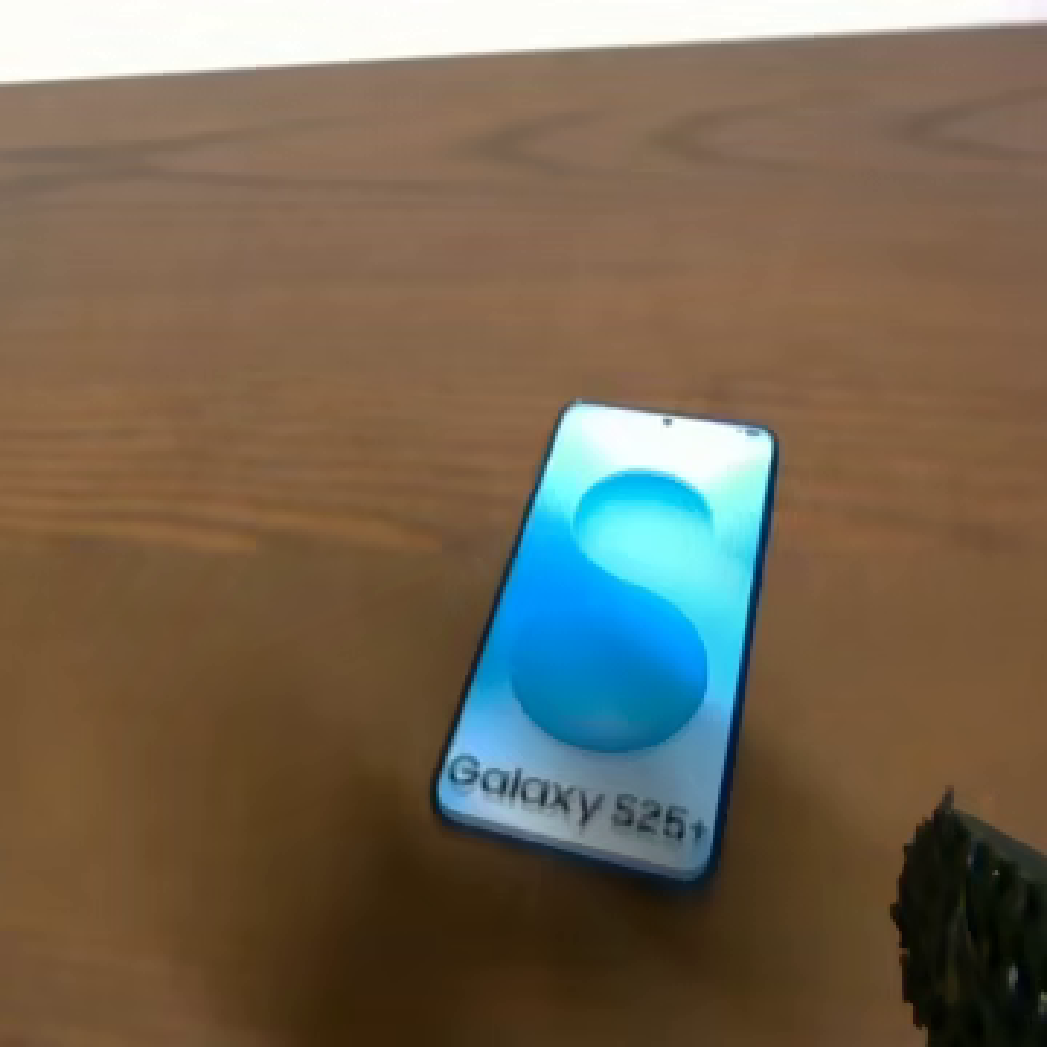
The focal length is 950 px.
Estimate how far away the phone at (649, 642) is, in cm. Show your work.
Physical size: about 7.4 cm
Opposite edges: (490, 617), (748, 658)
Size in the image = sqrt((748 - 490)^2 + (658 - 617)^2) = 261 px
Distance from the camera = focal length * physical size / size in the image = 950 * 7.4 / 261 = 26.9 cm
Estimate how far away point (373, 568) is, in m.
0.306
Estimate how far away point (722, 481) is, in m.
0.304
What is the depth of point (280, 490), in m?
0.332
